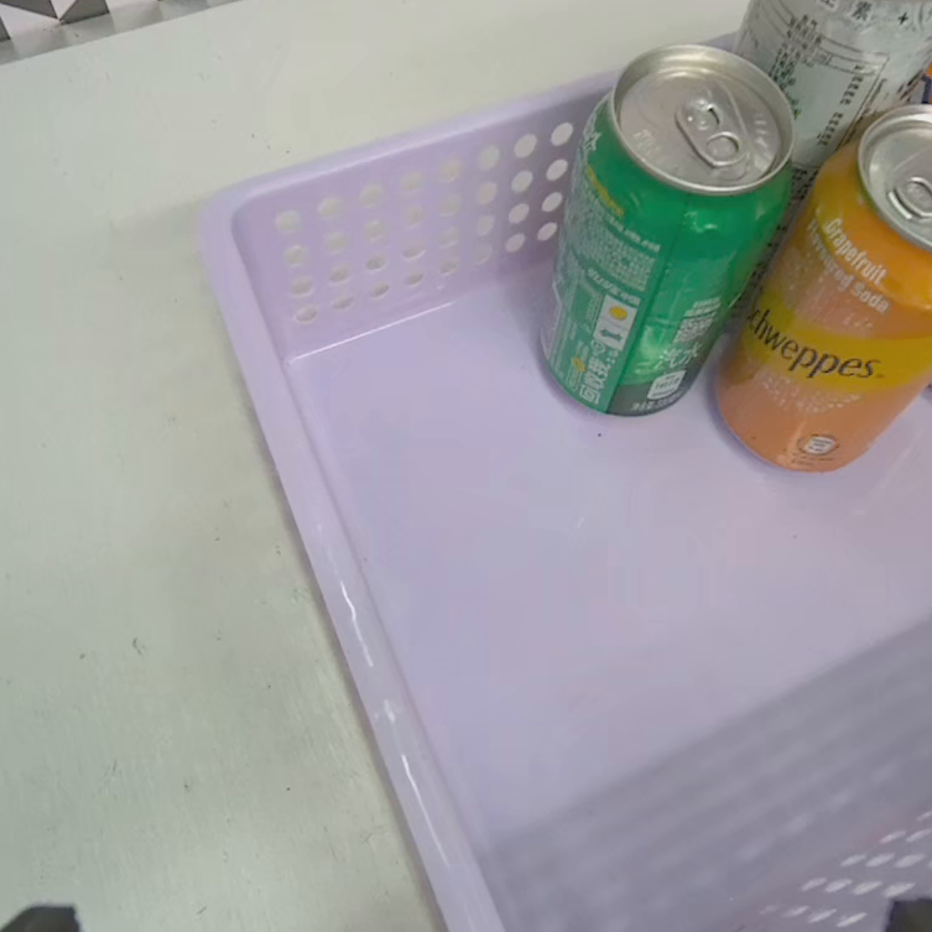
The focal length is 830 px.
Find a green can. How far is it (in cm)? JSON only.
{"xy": [680, 189], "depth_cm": 23.9}
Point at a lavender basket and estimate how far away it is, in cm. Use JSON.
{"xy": [745, 699], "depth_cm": 29.1}
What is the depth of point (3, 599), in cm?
29.3
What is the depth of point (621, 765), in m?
0.280
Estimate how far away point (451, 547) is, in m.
0.308
